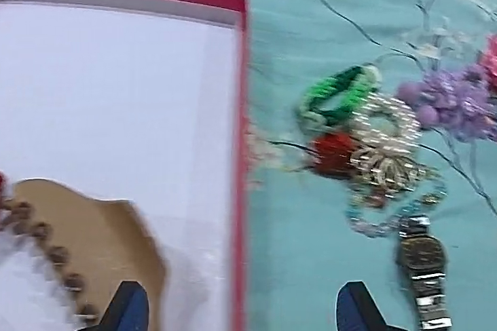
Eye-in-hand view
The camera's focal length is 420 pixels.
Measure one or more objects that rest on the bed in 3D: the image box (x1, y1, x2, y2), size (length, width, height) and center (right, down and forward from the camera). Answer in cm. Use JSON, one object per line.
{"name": "pearl bracelet", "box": [348, 93, 421, 157], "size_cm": [5.7, 4.7, 1.7], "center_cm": [9.5, -2.8, 28.0]}

